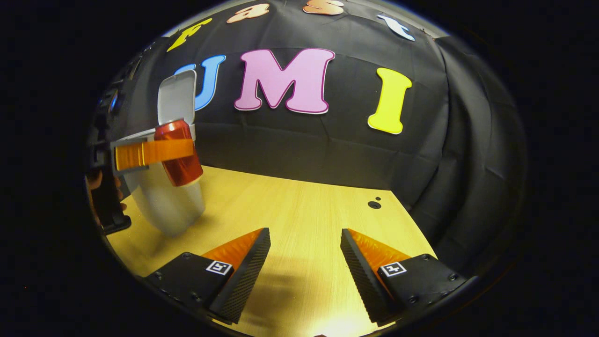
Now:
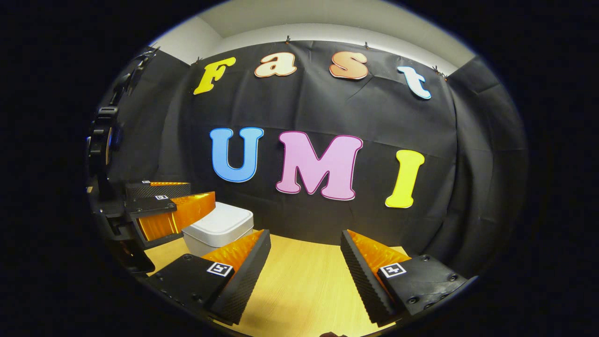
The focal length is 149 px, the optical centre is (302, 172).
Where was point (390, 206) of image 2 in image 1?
[373, 127]
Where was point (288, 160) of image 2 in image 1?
[249, 76]
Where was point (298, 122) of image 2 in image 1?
[263, 43]
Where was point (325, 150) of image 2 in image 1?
[291, 61]
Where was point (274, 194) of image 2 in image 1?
[233, 115]
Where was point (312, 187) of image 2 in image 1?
[275, 99]
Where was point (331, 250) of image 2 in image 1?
[305, 186]
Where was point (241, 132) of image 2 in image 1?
[203, 62]
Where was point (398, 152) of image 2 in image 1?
[379, 69]
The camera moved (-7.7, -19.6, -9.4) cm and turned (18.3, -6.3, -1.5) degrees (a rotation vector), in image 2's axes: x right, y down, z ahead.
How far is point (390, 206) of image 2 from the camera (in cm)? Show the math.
In image 1: (373, 127)
Lens distortion: too large to triangulate
Depth by eye ≈ 58.7 cm
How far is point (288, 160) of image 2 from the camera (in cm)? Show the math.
In image 1: (249, 76)
Lens distortion: too large to triangulate
Depth by eye ≈ 63.3 cm
